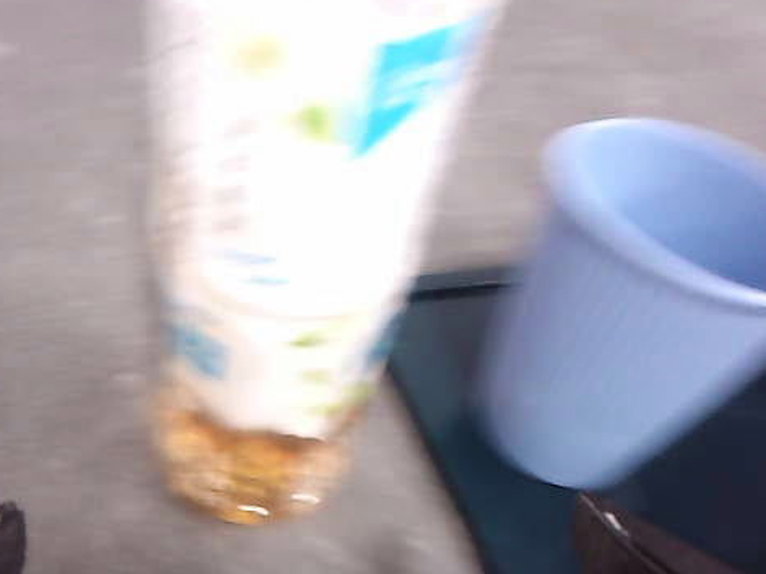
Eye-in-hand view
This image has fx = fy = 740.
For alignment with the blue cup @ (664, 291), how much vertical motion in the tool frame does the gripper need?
up by 1.5cm
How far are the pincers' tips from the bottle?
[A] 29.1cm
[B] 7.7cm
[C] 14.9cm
[B]
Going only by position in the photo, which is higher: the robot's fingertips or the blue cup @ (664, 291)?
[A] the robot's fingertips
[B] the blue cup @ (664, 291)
[B]
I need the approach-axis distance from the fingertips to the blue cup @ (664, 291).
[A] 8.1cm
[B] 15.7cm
[A]
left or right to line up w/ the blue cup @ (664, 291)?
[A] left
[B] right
[B]
